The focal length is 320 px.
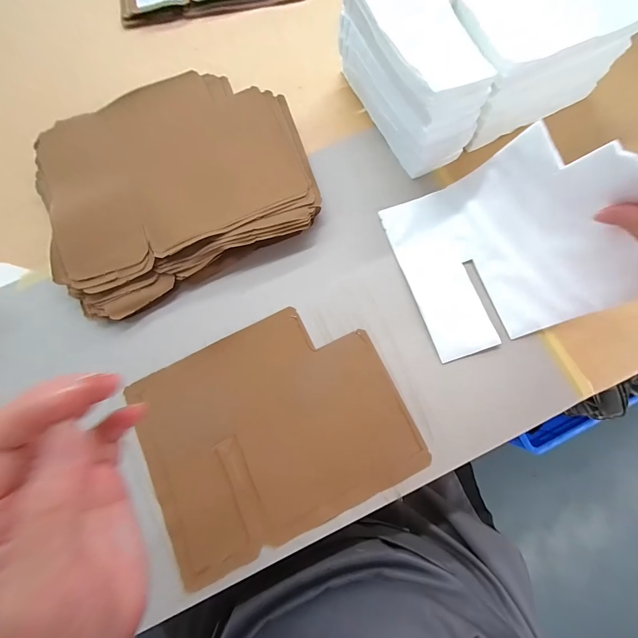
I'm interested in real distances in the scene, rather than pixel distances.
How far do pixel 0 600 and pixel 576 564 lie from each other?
132.4 centimetres

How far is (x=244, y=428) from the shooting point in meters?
0.30

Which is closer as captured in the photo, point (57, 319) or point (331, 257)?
point (331, 257)

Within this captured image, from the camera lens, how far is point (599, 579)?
0.89 m

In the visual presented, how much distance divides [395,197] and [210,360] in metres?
0.27

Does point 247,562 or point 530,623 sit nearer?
point 247,562

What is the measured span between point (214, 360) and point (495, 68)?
0.36 m

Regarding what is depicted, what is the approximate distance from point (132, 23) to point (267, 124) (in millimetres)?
254

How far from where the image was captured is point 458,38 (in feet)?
0.91

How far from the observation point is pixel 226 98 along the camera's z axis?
359mm

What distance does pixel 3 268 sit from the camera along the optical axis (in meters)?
0.34

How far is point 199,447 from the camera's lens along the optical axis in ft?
0.99

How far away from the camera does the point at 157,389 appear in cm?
31.1

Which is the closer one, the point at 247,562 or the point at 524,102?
the point at 247,562

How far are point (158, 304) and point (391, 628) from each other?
360mm

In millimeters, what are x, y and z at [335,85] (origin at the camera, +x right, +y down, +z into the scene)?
(20, -287, 389)

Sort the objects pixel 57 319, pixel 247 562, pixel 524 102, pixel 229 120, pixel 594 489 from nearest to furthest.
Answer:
pixel 247 562, pixel 524 102, pixel 229 120, pixel 57 319, pixel 594 489

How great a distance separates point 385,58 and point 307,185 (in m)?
0.13

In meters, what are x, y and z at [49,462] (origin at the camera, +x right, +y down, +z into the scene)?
(-0.108, 0.058, 0.127)

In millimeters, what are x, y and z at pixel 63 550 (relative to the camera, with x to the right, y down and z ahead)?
(-97, 88, 120)

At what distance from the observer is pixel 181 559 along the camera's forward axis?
0.28 meters

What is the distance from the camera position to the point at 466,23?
0.27m

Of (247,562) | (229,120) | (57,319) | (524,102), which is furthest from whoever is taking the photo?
(57,319)
